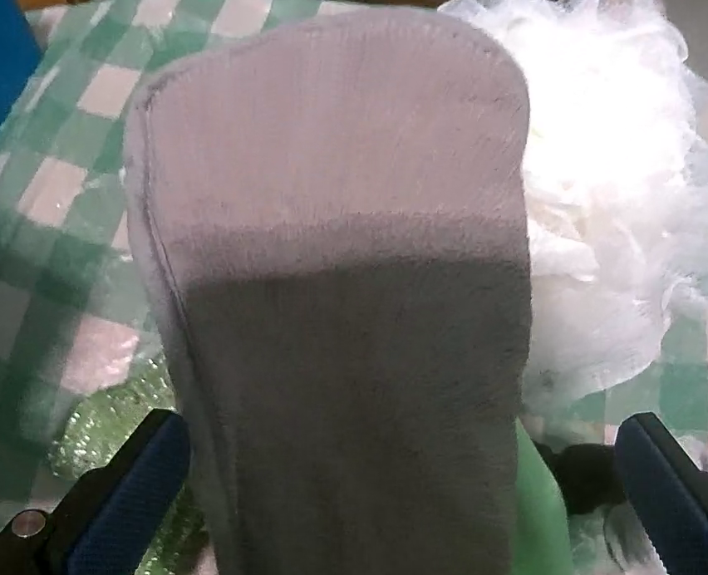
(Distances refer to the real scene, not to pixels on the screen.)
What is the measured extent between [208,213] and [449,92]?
65mm

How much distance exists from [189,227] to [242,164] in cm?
2.1

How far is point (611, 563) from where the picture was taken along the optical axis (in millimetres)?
171

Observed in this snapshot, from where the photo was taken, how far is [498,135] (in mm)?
112

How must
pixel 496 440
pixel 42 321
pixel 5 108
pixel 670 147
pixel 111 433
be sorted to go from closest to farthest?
pixel 496 440 < pixel 670 147 < pixel 111 433 < pixel 42 321 < pixel 5 108

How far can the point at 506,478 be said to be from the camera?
0.102 metres

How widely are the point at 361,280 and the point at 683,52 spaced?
14.4 centimetres

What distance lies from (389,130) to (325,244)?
0.030 metres

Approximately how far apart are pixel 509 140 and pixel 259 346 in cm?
7.6

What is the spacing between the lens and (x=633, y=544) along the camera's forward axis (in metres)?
0.153

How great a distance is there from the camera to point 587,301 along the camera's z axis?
13.4cm

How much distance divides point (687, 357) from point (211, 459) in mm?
218

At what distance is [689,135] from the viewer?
13.0 cm

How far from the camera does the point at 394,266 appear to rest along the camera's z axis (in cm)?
11.1

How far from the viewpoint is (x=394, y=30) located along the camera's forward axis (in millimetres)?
118

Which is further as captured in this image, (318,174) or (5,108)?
(5,108)

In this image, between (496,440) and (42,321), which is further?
(42,321)

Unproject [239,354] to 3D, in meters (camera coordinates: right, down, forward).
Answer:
(-0.027, 0.016, 0.119)

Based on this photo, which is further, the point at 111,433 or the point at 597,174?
the point at 111,433

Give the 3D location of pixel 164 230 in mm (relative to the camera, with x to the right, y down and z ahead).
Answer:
(-49, -14, 126)

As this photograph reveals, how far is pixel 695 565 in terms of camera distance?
0.201ft

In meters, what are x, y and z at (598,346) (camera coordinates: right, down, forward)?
(0.071, 0.018, 0.137)

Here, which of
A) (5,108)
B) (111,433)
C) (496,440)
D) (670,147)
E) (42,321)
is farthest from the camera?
(5,108)
